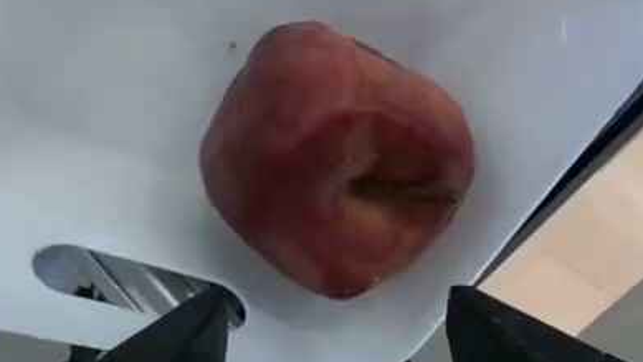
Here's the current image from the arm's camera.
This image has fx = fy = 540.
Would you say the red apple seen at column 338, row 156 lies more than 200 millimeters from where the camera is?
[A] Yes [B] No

[B]

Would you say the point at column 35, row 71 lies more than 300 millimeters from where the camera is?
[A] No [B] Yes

[A]

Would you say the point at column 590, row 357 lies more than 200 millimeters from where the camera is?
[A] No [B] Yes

[A]

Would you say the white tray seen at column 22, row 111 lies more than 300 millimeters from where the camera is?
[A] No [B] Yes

[A]

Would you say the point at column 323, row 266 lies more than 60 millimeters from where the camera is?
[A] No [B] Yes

[B]

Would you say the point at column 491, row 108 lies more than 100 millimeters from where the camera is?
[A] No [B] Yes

[B]

